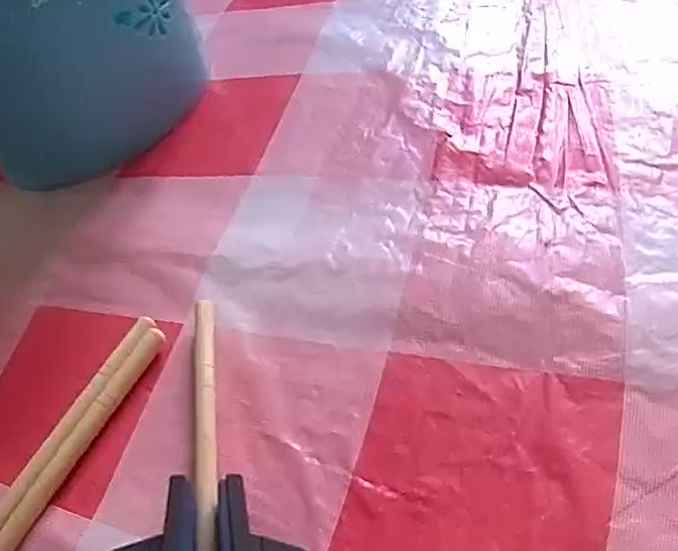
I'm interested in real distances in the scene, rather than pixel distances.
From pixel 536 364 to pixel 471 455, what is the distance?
2.5cm

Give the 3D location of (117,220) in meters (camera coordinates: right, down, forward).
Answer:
(-0.072, -0.019, 0.194)

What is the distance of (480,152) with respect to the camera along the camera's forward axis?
0.177m

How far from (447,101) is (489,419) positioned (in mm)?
110

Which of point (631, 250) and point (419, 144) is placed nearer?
point (631, 250)

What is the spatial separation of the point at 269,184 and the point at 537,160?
0.080 meters

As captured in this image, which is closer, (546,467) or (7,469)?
(546,467)

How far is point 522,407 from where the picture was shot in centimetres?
12.6

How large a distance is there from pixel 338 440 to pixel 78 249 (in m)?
0.112

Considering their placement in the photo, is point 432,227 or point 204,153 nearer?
point 432,227

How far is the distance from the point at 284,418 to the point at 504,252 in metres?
0.068

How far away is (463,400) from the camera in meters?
0.130

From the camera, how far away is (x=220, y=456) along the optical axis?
133 millimetres

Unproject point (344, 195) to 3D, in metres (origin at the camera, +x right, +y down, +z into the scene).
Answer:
(0.002, -0.023, 0.177)

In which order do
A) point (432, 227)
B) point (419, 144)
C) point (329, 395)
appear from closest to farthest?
point (329, 395) → point (432, 227) → point (419, 144)

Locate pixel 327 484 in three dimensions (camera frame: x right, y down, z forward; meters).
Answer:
(-0.002, 0.043, 0.124)

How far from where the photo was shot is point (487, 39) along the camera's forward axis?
21.2 cm

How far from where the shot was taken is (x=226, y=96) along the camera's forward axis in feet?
0.743

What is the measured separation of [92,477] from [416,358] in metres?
0.082

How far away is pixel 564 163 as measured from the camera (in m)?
0.167

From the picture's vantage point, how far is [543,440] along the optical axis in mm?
120

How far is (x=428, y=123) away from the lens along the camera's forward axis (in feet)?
0.621

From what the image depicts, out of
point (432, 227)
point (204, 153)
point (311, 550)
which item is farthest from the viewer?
point (204, 153)
